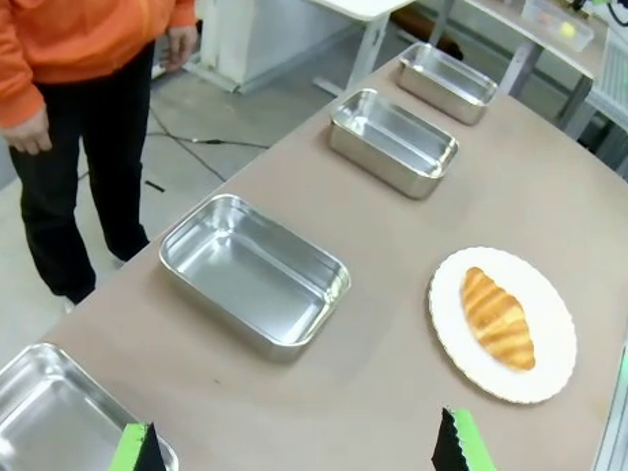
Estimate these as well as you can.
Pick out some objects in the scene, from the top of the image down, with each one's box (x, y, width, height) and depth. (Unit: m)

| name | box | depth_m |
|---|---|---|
| rectangular metal tray | [398, 42, 99, 83] | 0.862 |
| rectangular metal tray | [330, 88, 128, 112] | 0.733 |
| rectangular metal tray | [159, 195, 191, 166] | 0.557 |
| white plate | [429, 248, 147, 155] | 0.585 |
| croissant | [462, 267, 73, 103] | 0.536 |

